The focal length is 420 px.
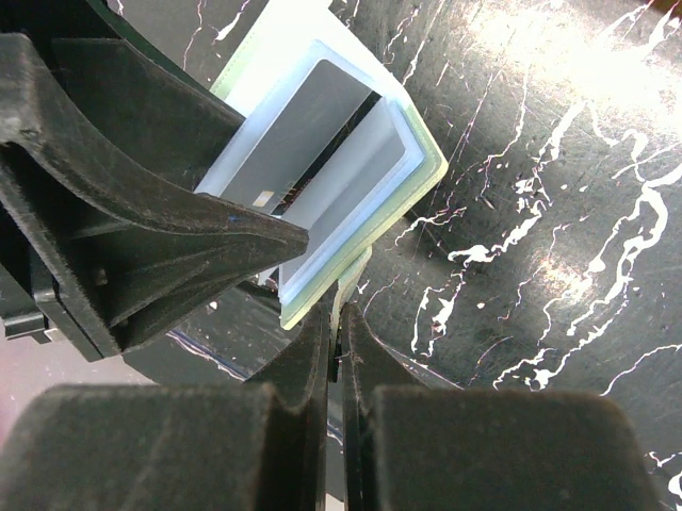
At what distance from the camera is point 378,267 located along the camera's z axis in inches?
9.52

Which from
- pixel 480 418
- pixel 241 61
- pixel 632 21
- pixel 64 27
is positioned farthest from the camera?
pixel 241 61

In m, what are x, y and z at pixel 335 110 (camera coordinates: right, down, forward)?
(-0.003, -0.069, 0.193)

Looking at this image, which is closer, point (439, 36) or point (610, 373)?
point (439, 36)

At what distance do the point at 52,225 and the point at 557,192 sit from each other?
20.2 centimetres

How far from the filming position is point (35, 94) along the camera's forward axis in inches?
2.62

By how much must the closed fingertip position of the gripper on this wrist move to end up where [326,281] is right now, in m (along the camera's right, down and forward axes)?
(-0.005, -0.011, 0.025)

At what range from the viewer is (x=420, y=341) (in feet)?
0.818

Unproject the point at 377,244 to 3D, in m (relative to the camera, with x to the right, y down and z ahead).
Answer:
(0.021, -0.009, 0.237)

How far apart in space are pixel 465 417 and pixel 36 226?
85 millimetres

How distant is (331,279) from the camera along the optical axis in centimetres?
17.4

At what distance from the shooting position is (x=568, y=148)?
0.193 metres

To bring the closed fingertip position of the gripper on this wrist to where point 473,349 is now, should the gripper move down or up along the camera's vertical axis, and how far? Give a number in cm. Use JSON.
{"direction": "down", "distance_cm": 3.2}

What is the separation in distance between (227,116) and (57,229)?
0.096 meters

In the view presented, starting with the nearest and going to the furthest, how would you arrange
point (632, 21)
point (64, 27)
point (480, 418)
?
1. point (480, 418)
2. point (64, 27)
3. point (632, 21)

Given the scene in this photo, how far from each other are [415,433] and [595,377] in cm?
23.9

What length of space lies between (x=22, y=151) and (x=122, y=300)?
0.061 metres

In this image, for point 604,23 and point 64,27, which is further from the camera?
point 604,23

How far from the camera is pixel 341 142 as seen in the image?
0.213 m

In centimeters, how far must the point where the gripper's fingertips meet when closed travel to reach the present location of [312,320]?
2.6

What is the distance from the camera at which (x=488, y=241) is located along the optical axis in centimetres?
21.8

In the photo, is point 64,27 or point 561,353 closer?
point 64,27

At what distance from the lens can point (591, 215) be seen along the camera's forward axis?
199mm

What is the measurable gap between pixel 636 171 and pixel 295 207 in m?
0.164

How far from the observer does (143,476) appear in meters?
0.029

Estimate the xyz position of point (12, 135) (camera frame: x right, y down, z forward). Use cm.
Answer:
(-5.0, -1.9, 6.2)

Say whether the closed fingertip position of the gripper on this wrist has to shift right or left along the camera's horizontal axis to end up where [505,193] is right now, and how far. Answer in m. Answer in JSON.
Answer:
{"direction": "right", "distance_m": 0.083}
